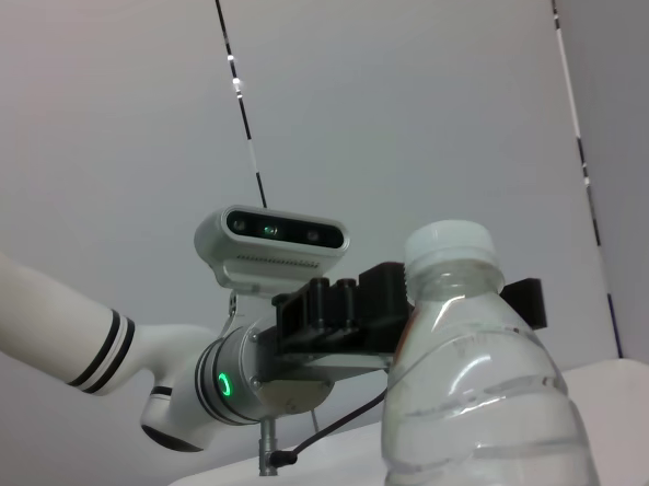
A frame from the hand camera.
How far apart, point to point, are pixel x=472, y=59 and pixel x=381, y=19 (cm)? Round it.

12 centimeters

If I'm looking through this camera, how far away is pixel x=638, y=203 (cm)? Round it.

76 centimeters

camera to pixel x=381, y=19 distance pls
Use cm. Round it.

81 centimeters

